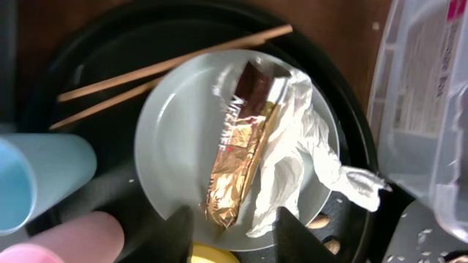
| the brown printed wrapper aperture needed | 4cm. |
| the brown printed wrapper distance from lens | 18cm. |
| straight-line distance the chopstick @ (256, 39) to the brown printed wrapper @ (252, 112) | 7cm. |
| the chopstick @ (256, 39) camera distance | 21cm. |
